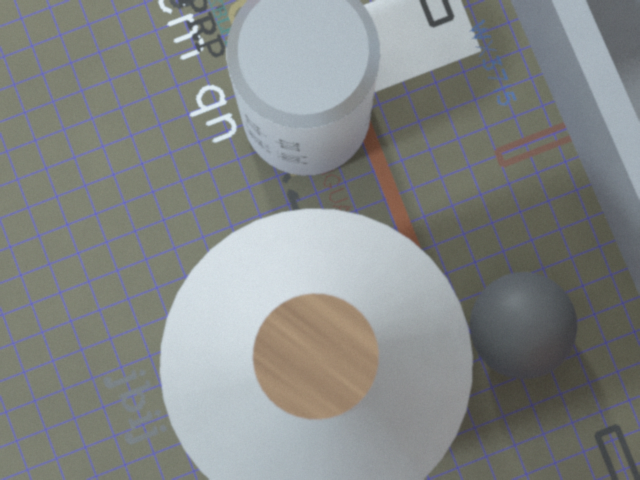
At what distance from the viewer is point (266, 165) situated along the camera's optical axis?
2.424 feet

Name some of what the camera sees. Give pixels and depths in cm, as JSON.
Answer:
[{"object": "can", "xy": [304, 80], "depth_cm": 60.7}]

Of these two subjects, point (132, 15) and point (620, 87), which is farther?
point (132, 15)

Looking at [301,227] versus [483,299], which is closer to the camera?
[301,227]

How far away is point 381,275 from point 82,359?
286 mm

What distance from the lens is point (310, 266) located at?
0.47m

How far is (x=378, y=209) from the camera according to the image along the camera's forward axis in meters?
0.74

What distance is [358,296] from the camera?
17.91 inches

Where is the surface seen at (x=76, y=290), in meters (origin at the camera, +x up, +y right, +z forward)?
(-0.021, -0.101, 0.734)

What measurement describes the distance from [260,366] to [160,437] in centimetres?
31.6

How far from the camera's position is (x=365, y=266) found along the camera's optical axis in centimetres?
47.2

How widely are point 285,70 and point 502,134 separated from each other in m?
0.16

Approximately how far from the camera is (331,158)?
699 mm

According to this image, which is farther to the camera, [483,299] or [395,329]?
[483,299]

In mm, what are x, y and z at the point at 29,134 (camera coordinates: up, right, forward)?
(44, -121, 740)

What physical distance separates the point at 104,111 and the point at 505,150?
0.551ft

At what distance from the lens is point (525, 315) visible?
0.69 m

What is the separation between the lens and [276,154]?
0.69 meters
